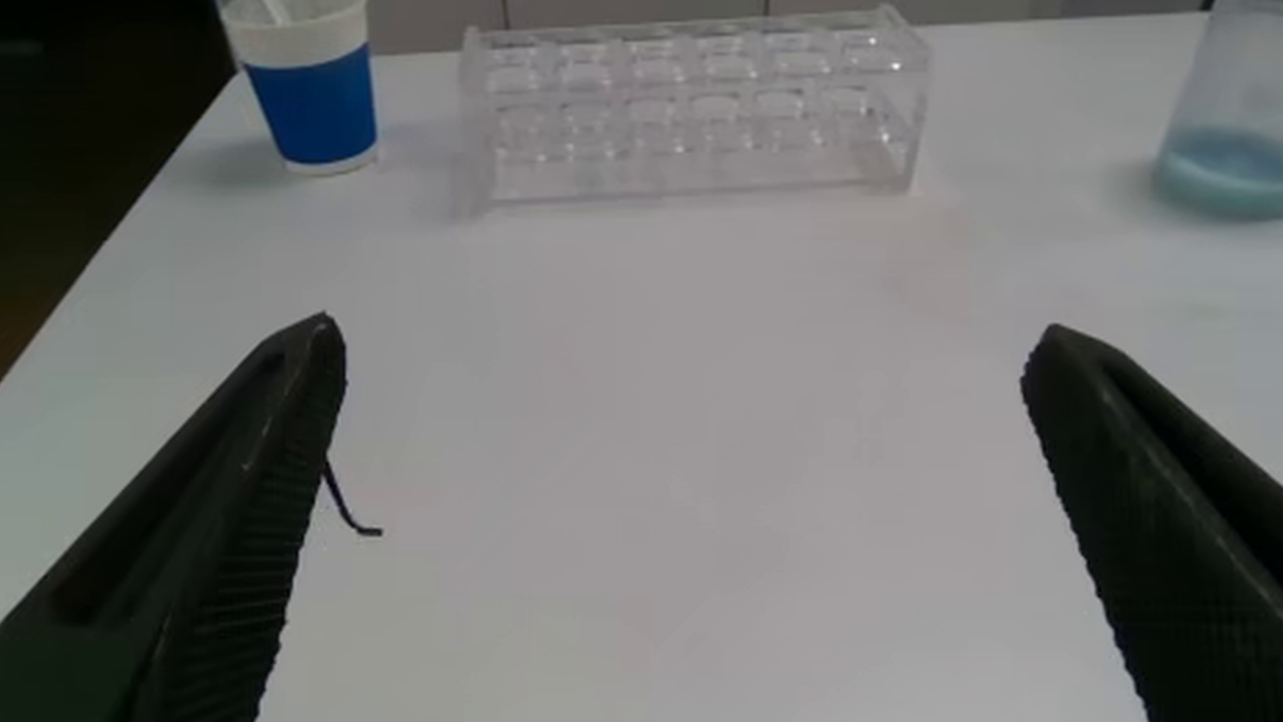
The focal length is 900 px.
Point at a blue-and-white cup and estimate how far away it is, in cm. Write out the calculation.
Pixel: (305, 56)
Endpoints: (252, 82), (368, 74)
Span in pixels = sqrt((368 - 252)**2 + (82 - 74)**2) = 116 px
True span ~ 6.3 cm
Distance from the camera = focal length * true span / span in pixels = 900 * 6.3 / 116 = 48.9 cm
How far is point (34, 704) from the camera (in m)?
0.066
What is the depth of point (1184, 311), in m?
0.391
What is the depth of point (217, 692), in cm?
7.9
